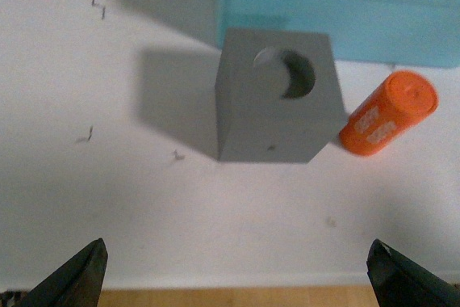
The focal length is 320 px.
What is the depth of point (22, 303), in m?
0.07
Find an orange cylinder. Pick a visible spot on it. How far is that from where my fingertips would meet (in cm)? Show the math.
Where the fingertips would meet: pixel (229, 243), depth ≈ 10.2 cm
Orange cylinder: pixel (405, 98), depth ≈ 26.0 cm
Forward = object depth - fingertip depth = 26.0 - 10.2 = 15.8 cm
Right of the fingertips ≈ 15.7 cm
Down from the fingertips ≈ -8.4 cm
Total distance = √(forward² + right² + down²) = √(15.8² + 15.7² + (-8.4)²) = 23.8 cm
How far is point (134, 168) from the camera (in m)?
0.30
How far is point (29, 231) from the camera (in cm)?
27.5
